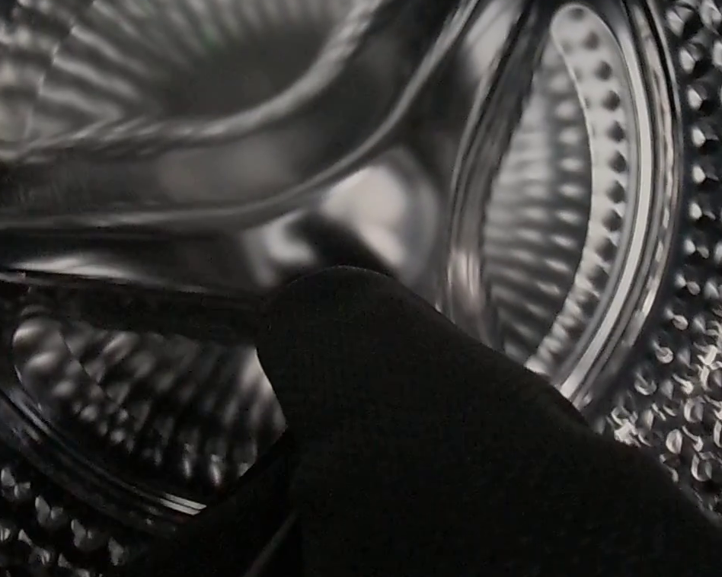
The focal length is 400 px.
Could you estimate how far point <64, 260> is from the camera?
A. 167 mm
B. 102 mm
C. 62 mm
A
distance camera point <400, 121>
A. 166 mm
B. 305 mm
A
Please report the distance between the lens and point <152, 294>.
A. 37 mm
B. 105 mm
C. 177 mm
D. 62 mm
C
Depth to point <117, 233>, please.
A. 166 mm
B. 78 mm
A
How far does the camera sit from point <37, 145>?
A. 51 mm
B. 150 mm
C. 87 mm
B
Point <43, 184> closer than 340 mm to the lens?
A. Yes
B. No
A
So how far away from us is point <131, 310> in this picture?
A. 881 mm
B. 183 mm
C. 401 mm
B
